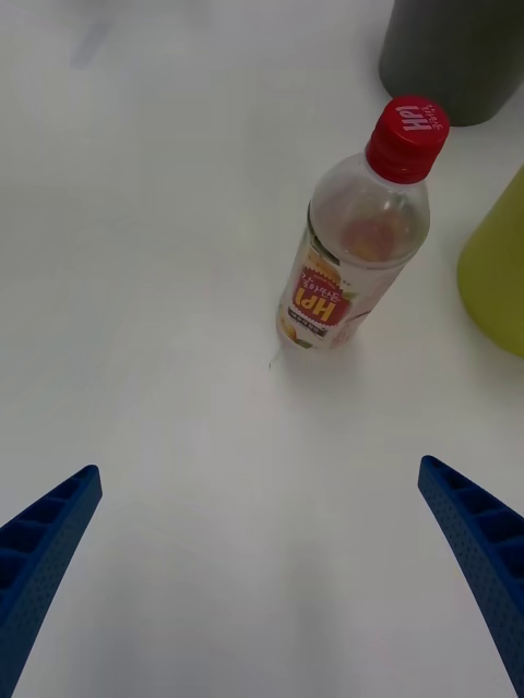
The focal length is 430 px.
How far back from the lens is the bottle? A rough figure will do. Reply in plain English.
Answer: Seen from the camera, the bottle lies at a depth of 23 cm.
Compared to 10 cm, is the bottle wider?
Answer: no
